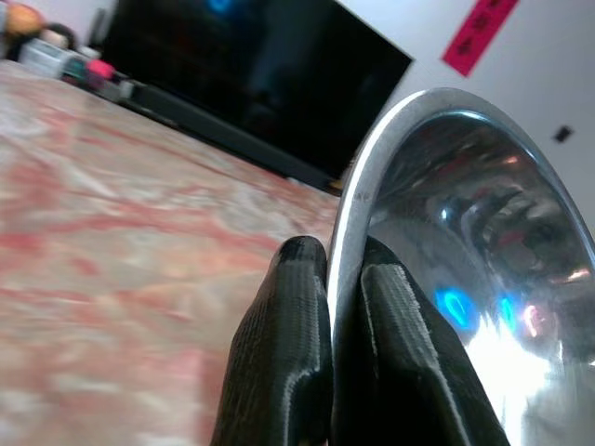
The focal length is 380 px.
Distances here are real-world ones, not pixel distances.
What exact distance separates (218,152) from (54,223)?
0.477 metres

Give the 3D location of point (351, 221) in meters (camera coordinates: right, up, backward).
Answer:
(0.011, 0.001, -0.081)

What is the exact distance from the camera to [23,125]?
1.526 feet

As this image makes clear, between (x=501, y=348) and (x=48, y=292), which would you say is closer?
(x=501, y=348)

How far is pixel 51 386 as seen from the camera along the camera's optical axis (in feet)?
0.709

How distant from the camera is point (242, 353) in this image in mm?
62

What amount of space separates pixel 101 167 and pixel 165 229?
5.33 inches

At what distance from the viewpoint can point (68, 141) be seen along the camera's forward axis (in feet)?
1.599

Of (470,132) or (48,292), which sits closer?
(470,132)

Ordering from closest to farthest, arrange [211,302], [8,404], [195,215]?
[8,404] < [211,302] < [195,215]

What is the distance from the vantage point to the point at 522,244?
168mm

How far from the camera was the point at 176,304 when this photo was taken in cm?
32.6

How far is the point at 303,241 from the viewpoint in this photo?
84 mm

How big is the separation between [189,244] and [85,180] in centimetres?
14.2

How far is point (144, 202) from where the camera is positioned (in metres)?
0.452

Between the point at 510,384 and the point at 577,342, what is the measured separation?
0.035 m

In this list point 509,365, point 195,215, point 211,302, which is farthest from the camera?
point 195,215

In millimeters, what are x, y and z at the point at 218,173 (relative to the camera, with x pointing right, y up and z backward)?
(-152, 92, -676)

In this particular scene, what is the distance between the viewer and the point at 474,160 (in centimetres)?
14.5

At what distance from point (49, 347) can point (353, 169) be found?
0.242 meters

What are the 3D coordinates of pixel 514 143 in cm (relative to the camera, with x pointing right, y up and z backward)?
(8.1, 3.1, -14.4)

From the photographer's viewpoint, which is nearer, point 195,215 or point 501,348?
point 501,348

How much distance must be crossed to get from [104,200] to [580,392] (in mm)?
430
